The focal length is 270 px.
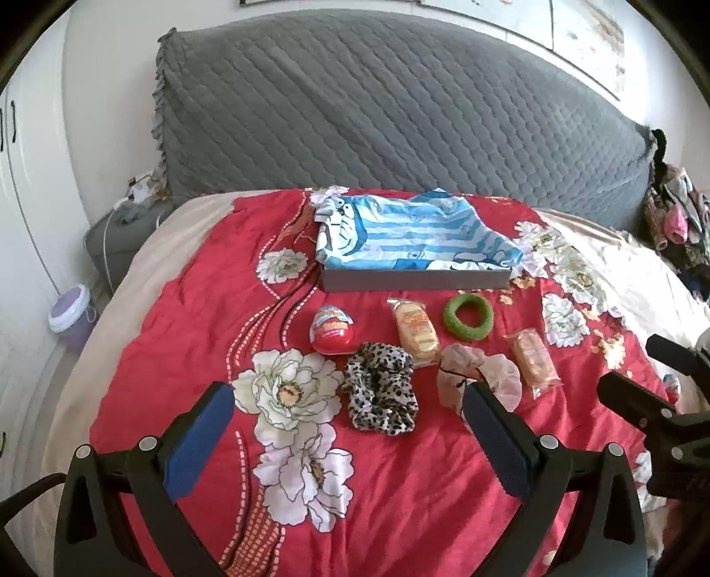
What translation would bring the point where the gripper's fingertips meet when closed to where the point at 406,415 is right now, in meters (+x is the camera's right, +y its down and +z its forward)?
(0.055, 0.073, 0.114)

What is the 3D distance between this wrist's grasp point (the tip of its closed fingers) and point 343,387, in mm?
153

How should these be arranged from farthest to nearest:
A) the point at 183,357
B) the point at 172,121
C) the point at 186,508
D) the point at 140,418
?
the point at 172,121 > the point at 183,357 > the point at 140,418 > the point at 186,508

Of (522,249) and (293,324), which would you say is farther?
(522,249)

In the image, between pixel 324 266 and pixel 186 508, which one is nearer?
pixel 186 508

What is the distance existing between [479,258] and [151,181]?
102.0 cm

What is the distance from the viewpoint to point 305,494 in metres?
0.205

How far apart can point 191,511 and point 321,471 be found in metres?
0.142

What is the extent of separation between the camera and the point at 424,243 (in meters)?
0.487

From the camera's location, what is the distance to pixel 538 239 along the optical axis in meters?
0.513

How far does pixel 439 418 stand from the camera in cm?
26.1

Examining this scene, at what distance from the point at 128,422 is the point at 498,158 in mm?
958

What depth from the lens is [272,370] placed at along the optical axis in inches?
11.84

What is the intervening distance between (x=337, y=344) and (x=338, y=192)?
0.452 metres

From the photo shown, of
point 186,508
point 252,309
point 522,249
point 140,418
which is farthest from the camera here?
point 522,249

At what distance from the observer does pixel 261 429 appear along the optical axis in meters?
0.251

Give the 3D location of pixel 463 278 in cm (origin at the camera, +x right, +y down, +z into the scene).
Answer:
(16.7, -3.7, 38.0)

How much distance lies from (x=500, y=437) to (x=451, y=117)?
76.9 centimetres

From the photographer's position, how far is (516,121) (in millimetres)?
531

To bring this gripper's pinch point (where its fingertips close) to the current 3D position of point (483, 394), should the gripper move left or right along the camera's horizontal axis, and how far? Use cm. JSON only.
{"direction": "right", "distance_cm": 5.2}

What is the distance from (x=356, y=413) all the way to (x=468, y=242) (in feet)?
1.262

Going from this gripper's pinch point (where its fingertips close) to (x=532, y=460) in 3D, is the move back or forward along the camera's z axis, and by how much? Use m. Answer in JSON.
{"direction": "back", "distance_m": 0.074}

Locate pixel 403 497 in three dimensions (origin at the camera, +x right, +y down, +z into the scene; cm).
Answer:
(4.9, 17.9, 20.2)

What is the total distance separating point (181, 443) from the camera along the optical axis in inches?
2.55

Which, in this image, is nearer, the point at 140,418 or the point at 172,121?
the point at 140,418

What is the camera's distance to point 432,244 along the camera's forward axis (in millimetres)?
484

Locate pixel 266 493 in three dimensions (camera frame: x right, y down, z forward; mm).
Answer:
(-78, 177, 202)
